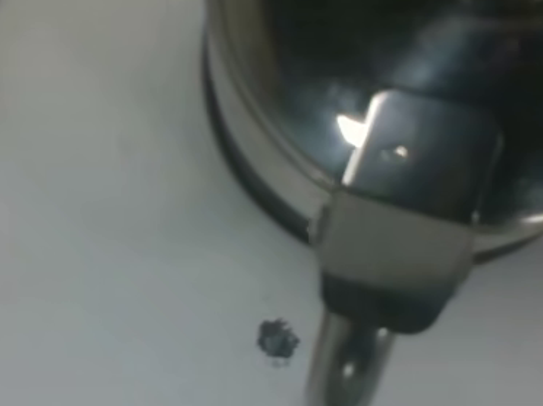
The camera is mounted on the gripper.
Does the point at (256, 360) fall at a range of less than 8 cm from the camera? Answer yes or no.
No.

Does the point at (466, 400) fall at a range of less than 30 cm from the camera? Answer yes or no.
Yes.

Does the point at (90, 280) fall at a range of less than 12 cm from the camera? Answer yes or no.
No.

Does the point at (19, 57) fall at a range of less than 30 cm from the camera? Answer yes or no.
Yes.

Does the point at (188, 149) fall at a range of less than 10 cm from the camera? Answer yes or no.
No.

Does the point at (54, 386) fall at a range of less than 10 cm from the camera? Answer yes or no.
No.

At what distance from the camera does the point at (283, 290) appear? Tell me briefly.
Looking through the camera, the point at (283, 290) is about 20.4 cm away.

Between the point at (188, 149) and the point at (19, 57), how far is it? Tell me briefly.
distance from the point at (19, 57) to the point at (188, 149) is roughly 4.6 cm

